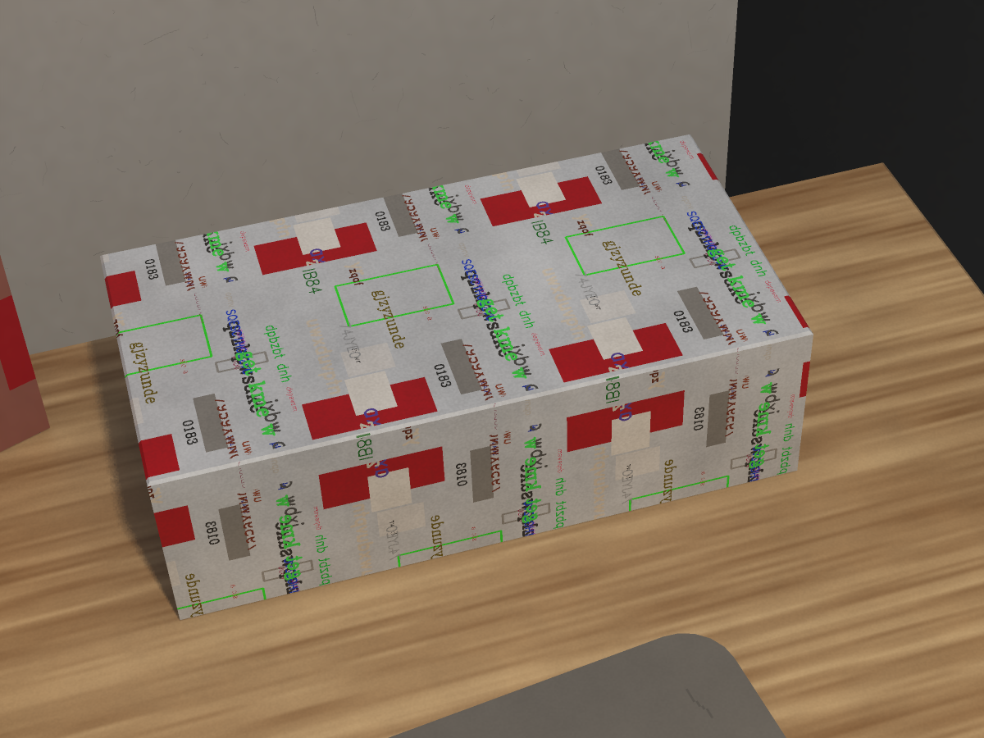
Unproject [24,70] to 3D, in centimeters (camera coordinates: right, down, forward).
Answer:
(-17.7, -11.3, 69.4)

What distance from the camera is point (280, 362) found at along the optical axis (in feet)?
1.634

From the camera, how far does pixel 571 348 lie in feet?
1.634

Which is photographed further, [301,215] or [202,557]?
[301,215]

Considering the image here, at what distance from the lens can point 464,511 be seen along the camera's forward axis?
20.03 inches

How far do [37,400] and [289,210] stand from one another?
9.54 inches

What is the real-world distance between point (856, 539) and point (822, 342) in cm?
8.1

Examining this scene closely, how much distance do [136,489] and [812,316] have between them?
0.219 m

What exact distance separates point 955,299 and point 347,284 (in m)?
0.203

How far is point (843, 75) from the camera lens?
2200 mm

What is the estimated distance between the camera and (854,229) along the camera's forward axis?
617 millimetres

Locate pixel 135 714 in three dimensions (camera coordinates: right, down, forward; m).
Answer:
(-0.094, 0.091, 0.485)

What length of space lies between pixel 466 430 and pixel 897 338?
164 mm

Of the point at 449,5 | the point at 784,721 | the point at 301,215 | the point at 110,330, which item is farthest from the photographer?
the point at 110,330

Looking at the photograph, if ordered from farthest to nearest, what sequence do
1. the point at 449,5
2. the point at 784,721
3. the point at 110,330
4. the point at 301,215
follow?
the point at 110,330, the point at 449,5, the point at 301,215, the point at 784,721

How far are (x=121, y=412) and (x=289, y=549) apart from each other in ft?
0.316

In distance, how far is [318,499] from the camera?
0.489 meters

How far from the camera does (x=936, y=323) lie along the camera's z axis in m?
0.582

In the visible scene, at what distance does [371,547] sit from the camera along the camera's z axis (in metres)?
0.508

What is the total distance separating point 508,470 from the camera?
0.502 meters

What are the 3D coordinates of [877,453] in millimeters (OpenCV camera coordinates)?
(114, 25, 543)

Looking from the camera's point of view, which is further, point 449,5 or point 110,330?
point 110,330

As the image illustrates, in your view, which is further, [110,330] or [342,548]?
[110,330]
